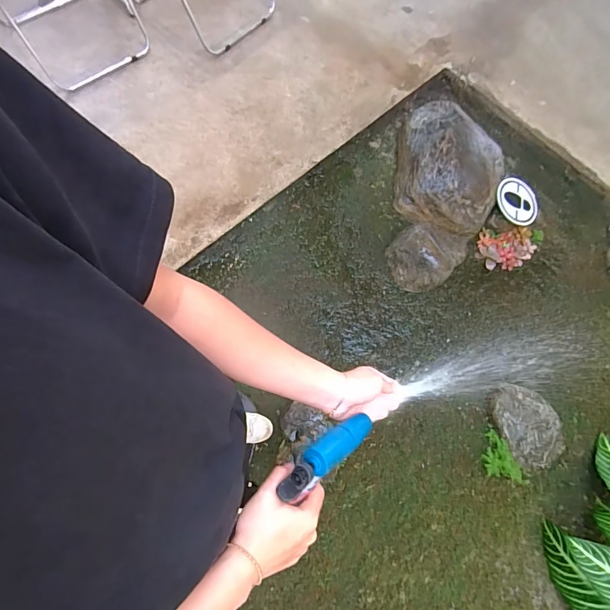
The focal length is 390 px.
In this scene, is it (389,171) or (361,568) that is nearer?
(361,568)

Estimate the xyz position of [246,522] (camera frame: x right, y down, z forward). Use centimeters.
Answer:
(-5.4, 20.1, 35.5)

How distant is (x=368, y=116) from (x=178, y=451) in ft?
5.344

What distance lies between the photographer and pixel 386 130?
1587 mm

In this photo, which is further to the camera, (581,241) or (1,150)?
(581,241)

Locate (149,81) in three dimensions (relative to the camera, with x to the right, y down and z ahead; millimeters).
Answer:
(-602, -865, 1547)

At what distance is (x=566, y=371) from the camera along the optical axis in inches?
46.37

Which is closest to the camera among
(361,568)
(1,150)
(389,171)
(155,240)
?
(1,150)

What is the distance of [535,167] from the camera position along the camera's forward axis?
155.0 cm

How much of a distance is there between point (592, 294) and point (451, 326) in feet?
1.681

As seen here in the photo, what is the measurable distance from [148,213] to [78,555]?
7.99 inches

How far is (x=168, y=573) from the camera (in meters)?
0.264

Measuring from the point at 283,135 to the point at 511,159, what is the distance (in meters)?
0.907

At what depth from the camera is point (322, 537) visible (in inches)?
40.27

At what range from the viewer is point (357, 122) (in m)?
1.599

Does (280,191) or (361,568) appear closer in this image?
(361,568)

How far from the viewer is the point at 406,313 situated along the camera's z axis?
4.254 feet

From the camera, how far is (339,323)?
1.294 m

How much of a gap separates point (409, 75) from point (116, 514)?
1869mm

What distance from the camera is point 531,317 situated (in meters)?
1.280

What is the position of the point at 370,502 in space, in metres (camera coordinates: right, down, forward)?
(0.181, 0.541, 1.048)

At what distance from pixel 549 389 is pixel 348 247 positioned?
789 mm

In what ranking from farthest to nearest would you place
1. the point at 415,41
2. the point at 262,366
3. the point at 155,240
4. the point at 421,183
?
the point at 415,41
the point at 421,183
the point at 262,366
the point at 155,240
